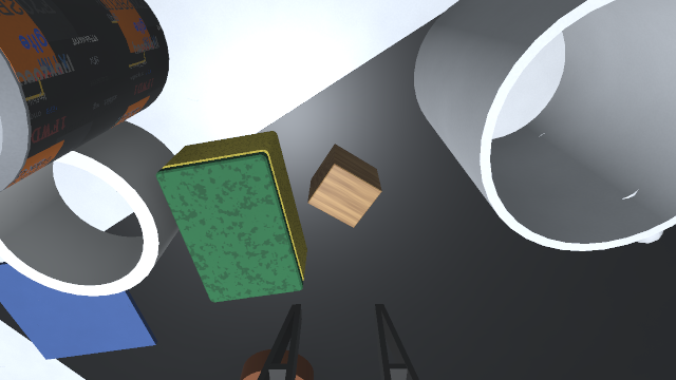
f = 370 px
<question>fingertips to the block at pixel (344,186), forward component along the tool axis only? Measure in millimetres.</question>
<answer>80 millimeters</answer>
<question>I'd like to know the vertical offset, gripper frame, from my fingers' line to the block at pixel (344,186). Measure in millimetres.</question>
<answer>12 millimeters up</answer>
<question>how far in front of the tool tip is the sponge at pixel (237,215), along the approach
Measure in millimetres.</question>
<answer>70 millimeters</answer>
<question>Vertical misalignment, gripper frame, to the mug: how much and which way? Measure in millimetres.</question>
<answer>48 millimeters up</answer>
